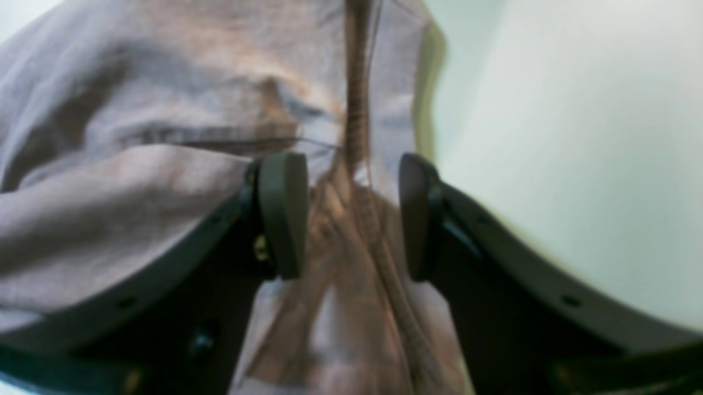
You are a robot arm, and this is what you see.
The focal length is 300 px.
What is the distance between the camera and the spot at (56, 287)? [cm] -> 12.2
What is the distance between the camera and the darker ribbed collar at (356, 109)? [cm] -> 14.3
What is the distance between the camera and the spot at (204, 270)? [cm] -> 6.7
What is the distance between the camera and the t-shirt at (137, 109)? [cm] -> 11.9
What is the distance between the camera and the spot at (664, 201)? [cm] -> 14.8
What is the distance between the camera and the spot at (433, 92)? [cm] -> 14.5
